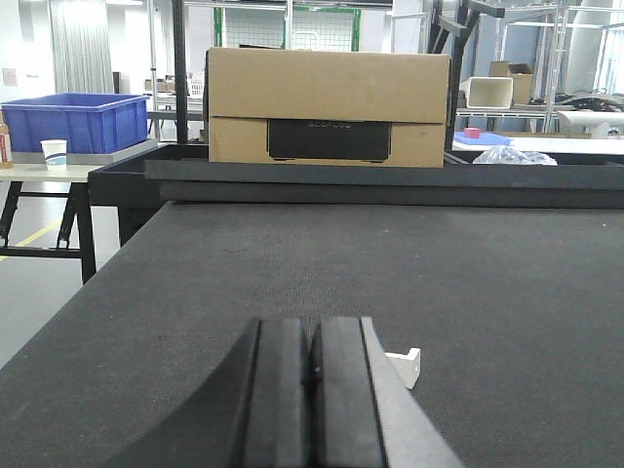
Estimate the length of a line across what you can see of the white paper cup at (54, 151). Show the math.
Real size ≈ 8.4 cm
Endpoints: (54, 139), (54, 170)
Size in the image = 170 - 139 = 31 px
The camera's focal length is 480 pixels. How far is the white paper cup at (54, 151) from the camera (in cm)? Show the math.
Depth = focal length * real size / size in the image = 480 * 8.4 / 31 = 130.1 cm
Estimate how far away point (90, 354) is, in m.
0.43
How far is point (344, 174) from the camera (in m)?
0.93
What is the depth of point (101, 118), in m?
1.43
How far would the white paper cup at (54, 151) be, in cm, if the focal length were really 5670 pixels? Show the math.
Depth = focal length * real size / size in the image = 5670 * 8.4 / 31 = 1536.4 cm
